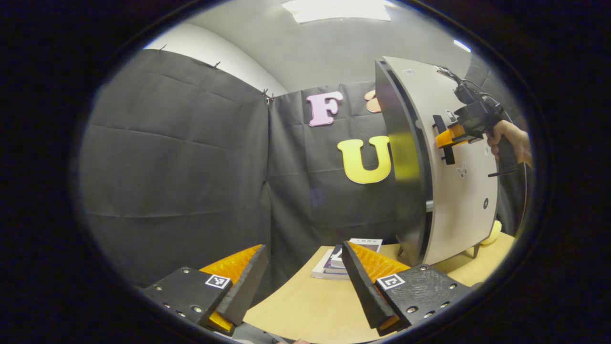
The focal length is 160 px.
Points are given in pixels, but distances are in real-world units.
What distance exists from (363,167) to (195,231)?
106.0cm

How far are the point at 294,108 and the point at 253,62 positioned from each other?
1.532 m

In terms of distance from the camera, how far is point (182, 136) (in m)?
0.552

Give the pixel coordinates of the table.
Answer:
[310, 310]

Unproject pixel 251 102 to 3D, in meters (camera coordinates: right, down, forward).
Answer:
(-0.430, -0.657, 1.049)

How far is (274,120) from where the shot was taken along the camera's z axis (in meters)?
1.181

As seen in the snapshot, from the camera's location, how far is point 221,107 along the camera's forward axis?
787 mm

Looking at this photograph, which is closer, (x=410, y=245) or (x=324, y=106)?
(x=410, y=245)

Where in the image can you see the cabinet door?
[460, 157]

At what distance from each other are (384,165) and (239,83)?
128.6cm

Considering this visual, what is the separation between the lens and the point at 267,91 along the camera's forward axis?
1.283 metres

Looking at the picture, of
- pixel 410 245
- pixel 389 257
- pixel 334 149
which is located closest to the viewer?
pixel 410 245

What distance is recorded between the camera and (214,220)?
0.657 m

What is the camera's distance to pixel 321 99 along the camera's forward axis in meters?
1.126

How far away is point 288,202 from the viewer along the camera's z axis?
1.070m

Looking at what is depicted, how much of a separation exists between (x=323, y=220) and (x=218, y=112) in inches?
41.89

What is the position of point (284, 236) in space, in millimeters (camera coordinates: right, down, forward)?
(-152, 540, 1062)

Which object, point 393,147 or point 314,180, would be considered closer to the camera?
point 393,147

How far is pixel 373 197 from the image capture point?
910mm
